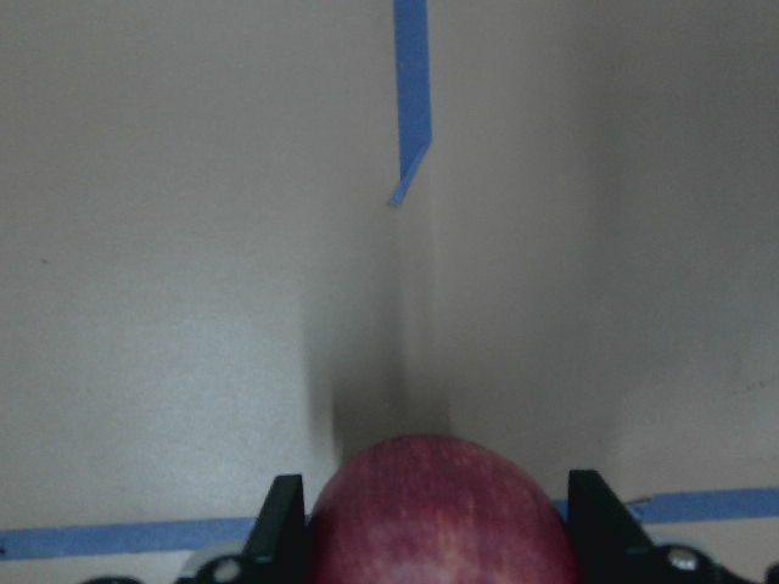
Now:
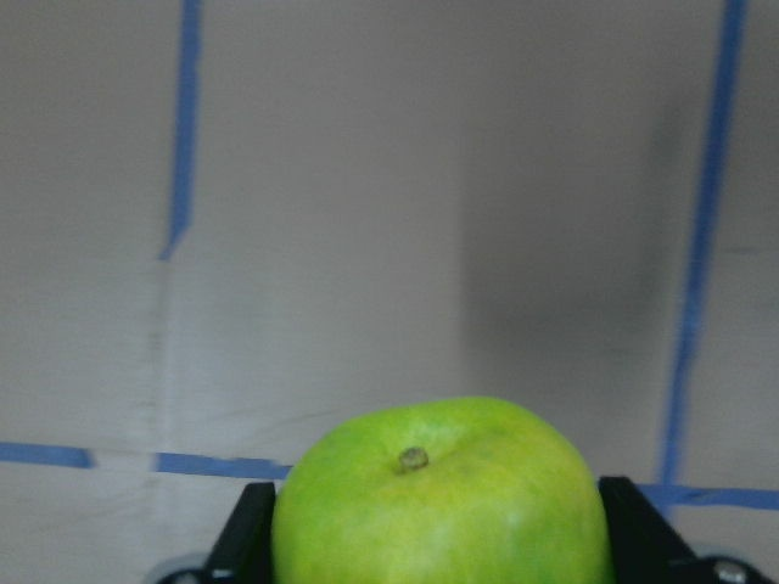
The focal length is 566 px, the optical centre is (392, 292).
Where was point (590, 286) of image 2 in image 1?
out of view
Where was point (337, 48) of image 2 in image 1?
out of view
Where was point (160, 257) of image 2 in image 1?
[390, 199]
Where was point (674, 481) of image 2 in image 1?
out of view
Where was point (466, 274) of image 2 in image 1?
out of view
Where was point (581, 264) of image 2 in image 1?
out of view
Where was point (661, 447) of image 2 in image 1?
out of view
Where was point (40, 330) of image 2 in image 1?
[209, 335]
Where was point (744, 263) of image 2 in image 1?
out of view
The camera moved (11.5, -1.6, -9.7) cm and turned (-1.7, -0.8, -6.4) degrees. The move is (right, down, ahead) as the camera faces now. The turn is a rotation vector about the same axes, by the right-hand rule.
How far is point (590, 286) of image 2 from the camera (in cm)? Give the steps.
Match in image 1: out of view, so can't triangulate
Estimated depth ≈ 26.6 cm
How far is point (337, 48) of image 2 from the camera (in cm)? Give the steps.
Match in image 1: out of view, so can't triangulate
Estimated depth ≈ 25.7 cm
